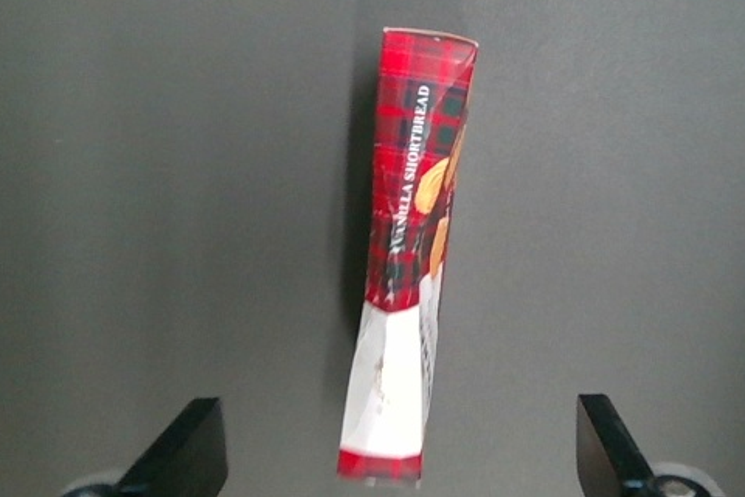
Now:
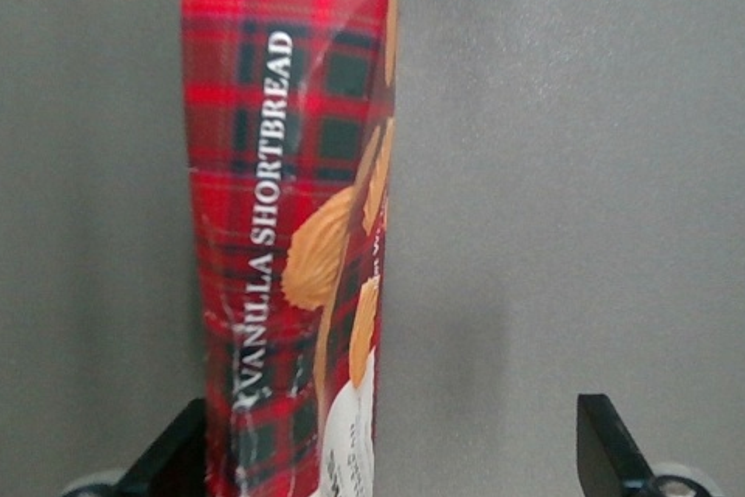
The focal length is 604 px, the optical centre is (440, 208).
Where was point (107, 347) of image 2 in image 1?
[282, 250]
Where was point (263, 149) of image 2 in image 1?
[412, 138]
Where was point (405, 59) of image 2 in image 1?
[472, 87]
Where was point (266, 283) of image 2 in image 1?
[408, 197]
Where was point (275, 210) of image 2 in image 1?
[415, 165]
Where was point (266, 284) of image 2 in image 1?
[408, 198]
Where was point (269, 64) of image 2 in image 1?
[418, 100]
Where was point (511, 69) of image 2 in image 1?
[537, 96]
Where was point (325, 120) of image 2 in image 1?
[440, 126]
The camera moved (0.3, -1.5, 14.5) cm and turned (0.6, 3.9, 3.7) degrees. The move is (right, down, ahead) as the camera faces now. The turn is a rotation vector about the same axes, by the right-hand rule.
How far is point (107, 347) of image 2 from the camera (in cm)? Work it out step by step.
Match in image 1: (282, 250)
Lens distortion: small
With the camera's turn undone = (282, 250) rotated by (-0.6, -3.9, -3.7) degrees = (240, 269)
Disparity in x = 240 − 107 = 133 px
Pixels from centre = 240 − 440 = -200 px
Depth = (focal length × move right − pixels from centre × move ahead) / disparity = (604 × 0.3 − (-200) × 14.5) / 133 = (181.2 − (-2900)) / 133 = 3081.2 / 133 = 23.2 cm
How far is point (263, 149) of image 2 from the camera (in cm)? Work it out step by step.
Match in image 1: (412, 138)
Lens distortion: small
With the camera's turn undone = (412, 138) rotated by (-0.6, -3.9, -3.7) degrees = (366, 147)
Disparity in x = 366 − 263 = 103 px
Pixels from centre = 366 − 440 = -74 px
Depth = (focal length × move right − pixels from centre × move ahead) / disparity = (604 × 0.3 − (-74) × 14.5) / 103 = (181.2 − (-1073)) / 103 = 1254.2 / 103 = 12.2 cm
